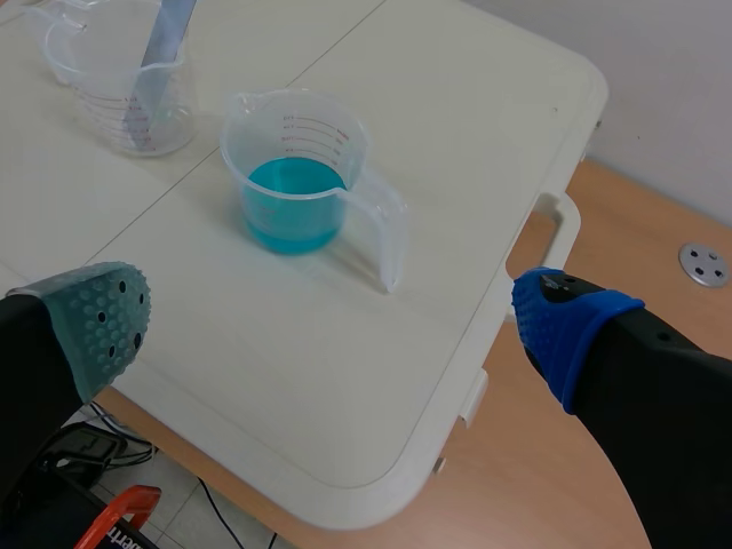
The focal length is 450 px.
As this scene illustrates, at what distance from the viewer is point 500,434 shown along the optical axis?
504 mm

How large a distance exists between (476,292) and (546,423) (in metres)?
0.265

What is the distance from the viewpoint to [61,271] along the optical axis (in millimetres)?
306

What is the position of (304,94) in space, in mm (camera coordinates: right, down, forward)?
(-46, -120, 301)

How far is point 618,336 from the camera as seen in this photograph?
0.081 m

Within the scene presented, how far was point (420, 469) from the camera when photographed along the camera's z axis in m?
0.274

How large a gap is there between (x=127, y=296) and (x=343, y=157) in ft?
0.792

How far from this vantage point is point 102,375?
9.4cm

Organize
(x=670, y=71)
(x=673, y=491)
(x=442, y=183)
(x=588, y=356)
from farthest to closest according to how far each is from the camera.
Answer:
(x=670, y=71), (x=442, y=183), (x=588, y=356), (x=673, y=491)

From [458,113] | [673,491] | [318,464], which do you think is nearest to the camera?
[673,491]

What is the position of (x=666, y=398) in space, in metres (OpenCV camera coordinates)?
(0.046, 0.020, 0.070)

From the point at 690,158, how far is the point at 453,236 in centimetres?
54.2

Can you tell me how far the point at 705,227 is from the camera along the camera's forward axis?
0.737 metres

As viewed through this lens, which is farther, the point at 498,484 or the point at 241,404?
the point at 498,484

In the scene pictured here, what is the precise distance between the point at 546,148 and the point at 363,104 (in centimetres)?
18.2

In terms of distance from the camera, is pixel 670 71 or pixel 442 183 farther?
pixel 670 71

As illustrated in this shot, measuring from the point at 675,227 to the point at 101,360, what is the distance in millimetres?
847

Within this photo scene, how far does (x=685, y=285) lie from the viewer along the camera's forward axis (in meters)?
0.675

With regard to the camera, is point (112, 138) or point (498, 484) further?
point (498, 484)

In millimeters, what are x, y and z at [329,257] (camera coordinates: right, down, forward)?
(-32, -11, 340)

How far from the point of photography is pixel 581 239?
0.680 meters

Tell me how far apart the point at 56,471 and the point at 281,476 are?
304 mm

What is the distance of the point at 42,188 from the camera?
1.102 ft
